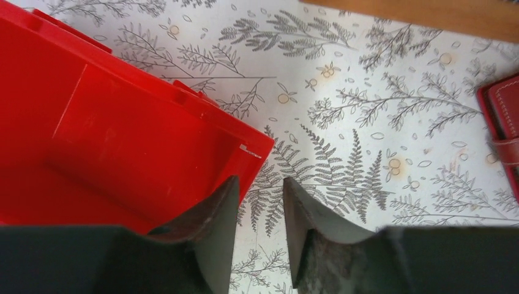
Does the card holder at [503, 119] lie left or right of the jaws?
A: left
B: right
B
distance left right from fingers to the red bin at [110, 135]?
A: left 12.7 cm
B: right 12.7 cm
A
